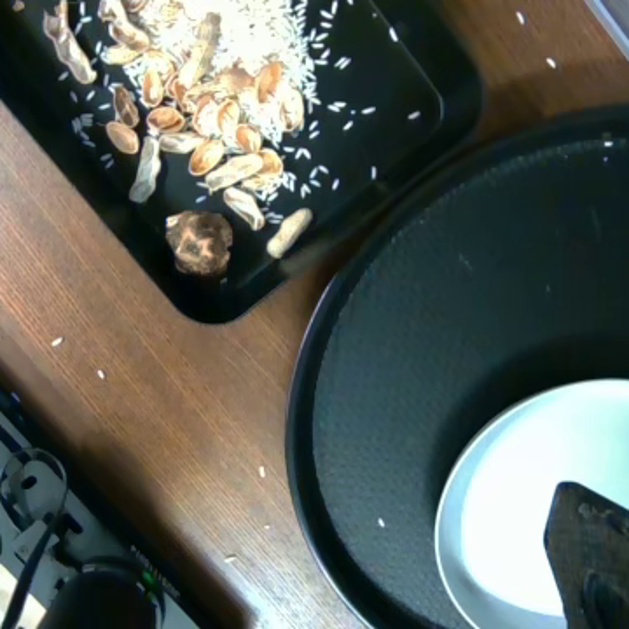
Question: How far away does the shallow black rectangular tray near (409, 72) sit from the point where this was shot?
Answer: 30 centimetres.

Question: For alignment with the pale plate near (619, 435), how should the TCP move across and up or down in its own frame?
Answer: 20 centimetres to the right, then 14 centimetres down.

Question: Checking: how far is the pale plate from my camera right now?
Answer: 33 centimetres.

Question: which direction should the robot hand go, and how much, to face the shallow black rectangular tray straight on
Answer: 7 centimetres to the right, then 6 centimetres up.

